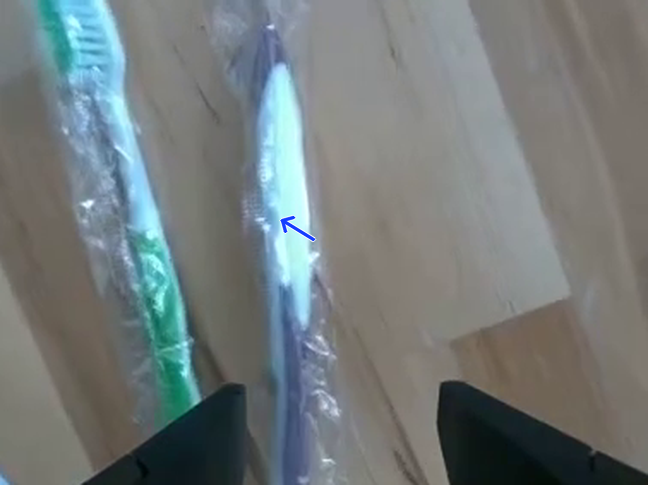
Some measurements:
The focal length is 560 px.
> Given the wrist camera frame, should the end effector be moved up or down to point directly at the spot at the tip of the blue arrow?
up
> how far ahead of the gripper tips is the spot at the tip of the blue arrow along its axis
32 mm
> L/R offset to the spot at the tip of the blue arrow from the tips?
15 mm left
